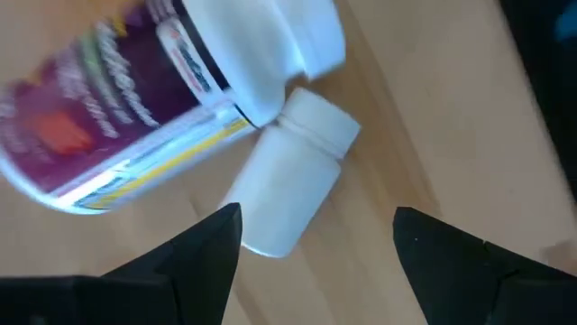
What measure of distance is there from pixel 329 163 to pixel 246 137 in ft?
0.195

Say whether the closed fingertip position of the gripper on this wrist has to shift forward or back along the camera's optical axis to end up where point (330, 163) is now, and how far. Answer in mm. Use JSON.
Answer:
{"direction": "forward", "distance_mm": 44}

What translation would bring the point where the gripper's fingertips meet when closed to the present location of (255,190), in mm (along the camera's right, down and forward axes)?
(-28, -7, 40)

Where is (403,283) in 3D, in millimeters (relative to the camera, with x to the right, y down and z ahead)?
(72, 74, 186)

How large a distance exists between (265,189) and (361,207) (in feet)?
0.229

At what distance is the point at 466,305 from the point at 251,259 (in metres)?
0.142

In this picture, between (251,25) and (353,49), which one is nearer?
(251,25)

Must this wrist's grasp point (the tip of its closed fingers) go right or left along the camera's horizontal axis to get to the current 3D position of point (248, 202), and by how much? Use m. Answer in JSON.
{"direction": "left", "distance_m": 0.032}

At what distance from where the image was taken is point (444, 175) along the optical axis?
7.15 inches

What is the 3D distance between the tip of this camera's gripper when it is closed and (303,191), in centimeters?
4.1

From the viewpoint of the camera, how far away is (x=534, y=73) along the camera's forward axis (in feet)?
0.559

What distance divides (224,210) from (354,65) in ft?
0.417

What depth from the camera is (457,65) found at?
0.176 metres

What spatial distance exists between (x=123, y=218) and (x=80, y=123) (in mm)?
91

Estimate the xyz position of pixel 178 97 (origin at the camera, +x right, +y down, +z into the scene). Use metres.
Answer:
(-0.045, -0.028, 0.117)

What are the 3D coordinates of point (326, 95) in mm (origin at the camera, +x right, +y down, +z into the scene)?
(22, -44, 178)

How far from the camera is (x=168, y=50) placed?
11.3 centimetres

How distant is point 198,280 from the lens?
0.222ft

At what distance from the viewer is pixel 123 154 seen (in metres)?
0.126

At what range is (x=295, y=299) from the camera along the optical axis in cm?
19.1

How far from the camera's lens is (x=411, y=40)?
17.7 centimetres

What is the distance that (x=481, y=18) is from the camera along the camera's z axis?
174mm

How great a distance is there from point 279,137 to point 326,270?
95mm

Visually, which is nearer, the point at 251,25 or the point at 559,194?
the point at 251,25

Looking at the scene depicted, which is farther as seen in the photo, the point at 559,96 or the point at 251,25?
the point at 559,96
